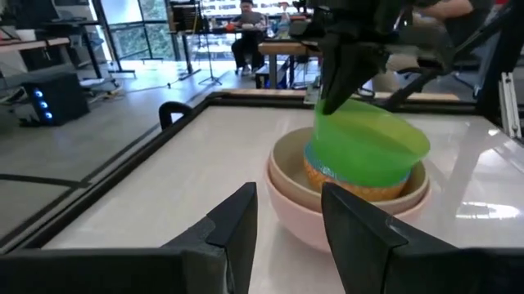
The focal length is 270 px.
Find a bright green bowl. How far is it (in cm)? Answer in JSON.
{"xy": [370, 146], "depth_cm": 23.0}
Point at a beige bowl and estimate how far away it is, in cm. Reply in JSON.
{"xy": [291, 144], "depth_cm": 32.3}
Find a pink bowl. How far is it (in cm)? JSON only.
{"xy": [300, 220], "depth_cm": 25.5}
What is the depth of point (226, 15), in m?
3.704
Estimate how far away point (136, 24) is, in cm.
424.5
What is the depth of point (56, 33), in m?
3.399
